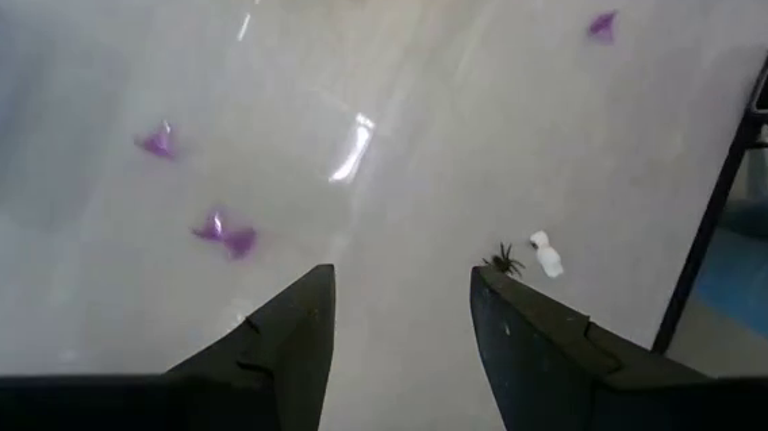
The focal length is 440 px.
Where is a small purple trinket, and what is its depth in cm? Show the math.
Location: (158, 143)
Edge pixels: (152, 132), (171, 159)
Size in the image = √((171 - 152)² + (159 - 132)²) = 33 px
Physical size ≈ 2.0 cm
Distance = focal length × physical size / size in the image = 440 × 2.0 / 33 = 26.7 cm
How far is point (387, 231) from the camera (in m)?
0.308
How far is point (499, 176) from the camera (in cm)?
32.2
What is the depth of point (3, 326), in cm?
26.3
